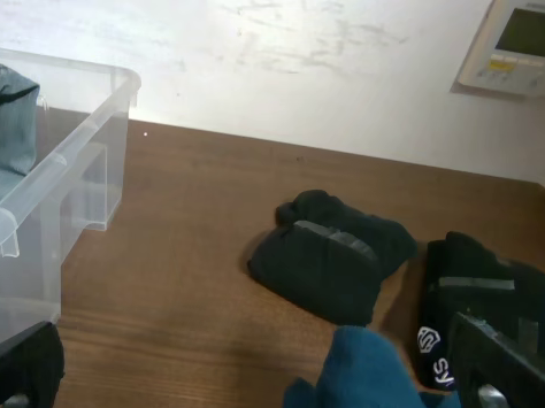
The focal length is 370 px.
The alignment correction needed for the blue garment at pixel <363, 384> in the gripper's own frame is 5 centimetres to the right and 6 centimetres down.
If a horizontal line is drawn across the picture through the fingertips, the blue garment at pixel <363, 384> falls below it.
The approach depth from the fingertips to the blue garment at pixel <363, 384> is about 4 centimetres.
